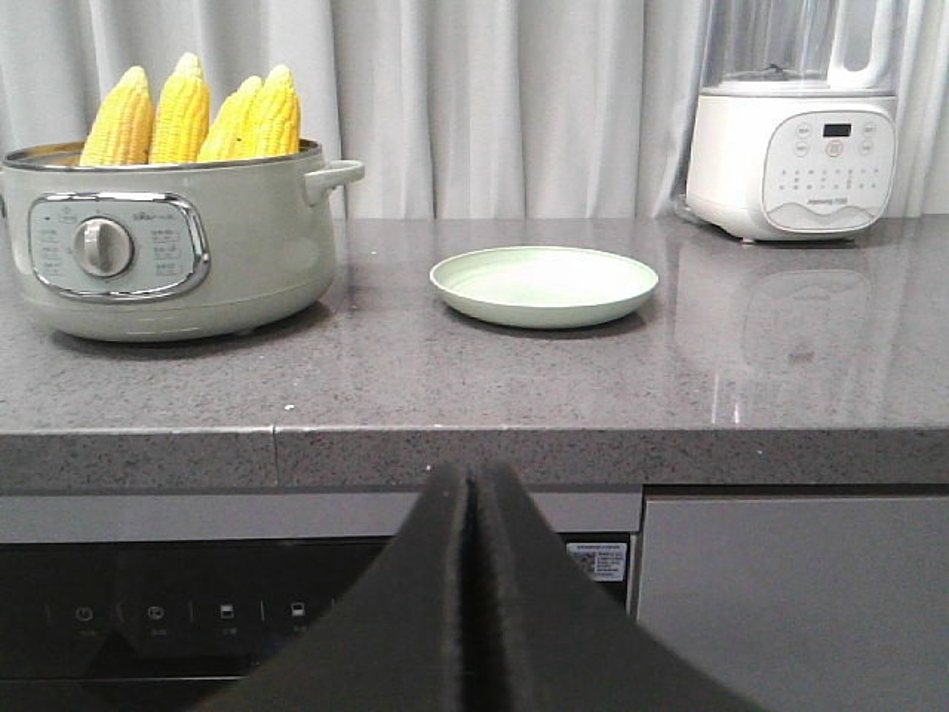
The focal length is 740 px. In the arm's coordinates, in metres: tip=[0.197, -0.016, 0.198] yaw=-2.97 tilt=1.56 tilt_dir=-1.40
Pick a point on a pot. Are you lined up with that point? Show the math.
Pot: pixel (183, 251)
Spot straight below the gripper: below the image
Error right in the image ≈ -0.195 m
Error up in the image ≈ 0.396 m
Image right, in the arm's axes = (cos(yaw), sin(yaw)) = (cos(-2.97), sin(-2.97)) = (-0.985, -0.171)
Image up, in the arm's axes = (-sin(yaw), cos(yaw)) = (0.171, -0.985)
Move = error right × image right + error up × image up = -0.195 × (-0.985, -0.171) + 0.396 × (0.171, -0.985) = (0.260, -0.357) m
Target = tip + move = (0.197, -0.016) + (0.260, -0.357) = (0.457, -0.373) m
Distance to move = √(0.260² + (-0.357)²) = 0.442 m
Lined up (within 0.02 m)? 0.442 ≥ 0.02, so no
